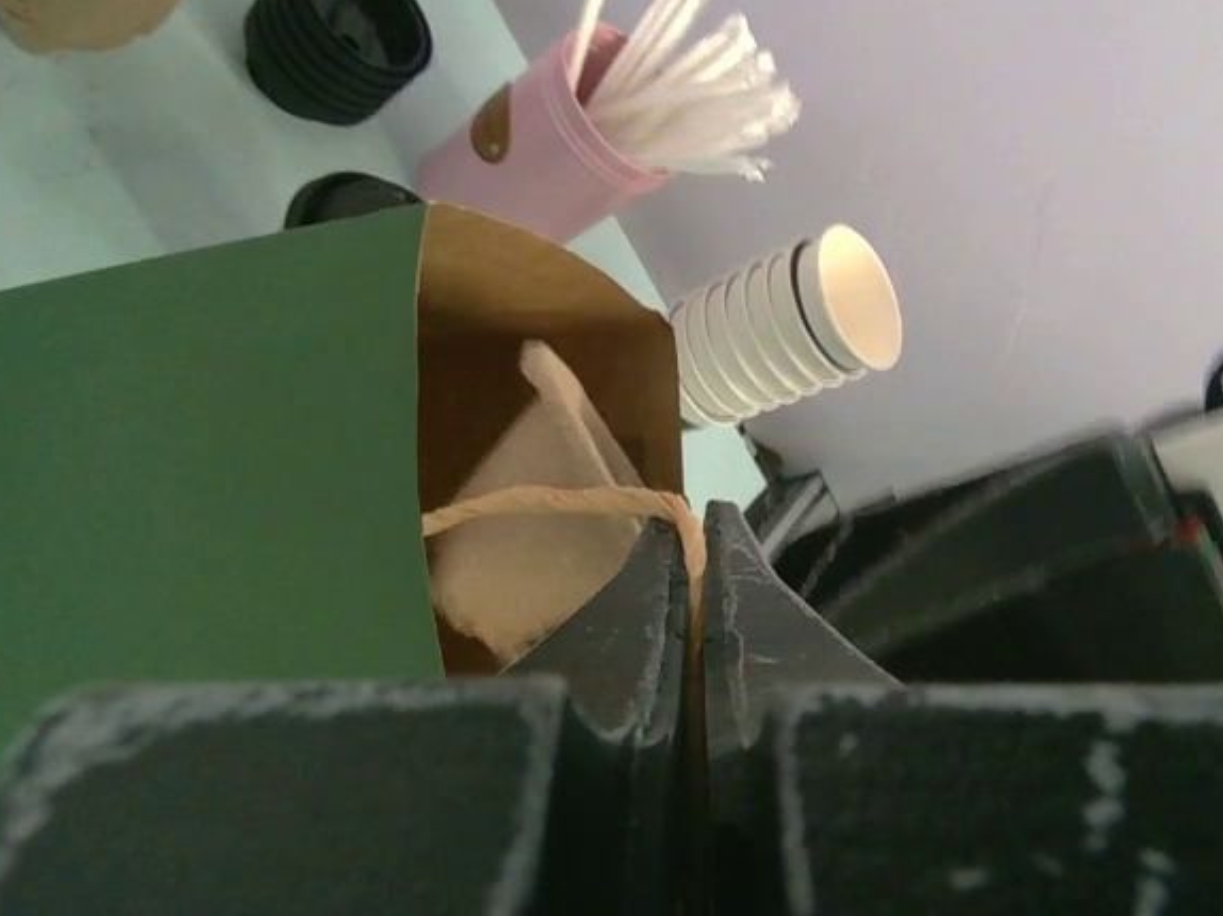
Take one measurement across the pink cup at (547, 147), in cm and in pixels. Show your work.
True span ≈ 9.8 cm
Edges: (503, 89), (602, 220)
Span in pixels = √((602 - 503)² + (220 - 89)²) = 164 px
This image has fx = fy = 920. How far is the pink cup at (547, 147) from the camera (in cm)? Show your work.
Distance from the camera = focal length × true span / span in pixels = 920 × 9.8 / 164 = 55.0 cm
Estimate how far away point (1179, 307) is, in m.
0.66
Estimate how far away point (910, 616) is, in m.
0.19
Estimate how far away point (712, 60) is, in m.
0.57
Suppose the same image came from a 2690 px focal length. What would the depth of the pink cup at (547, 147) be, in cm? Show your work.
Distance from the camera = focal length × true span / span in pixels = 2690 × 9.8 / 164 = 160.7 cm
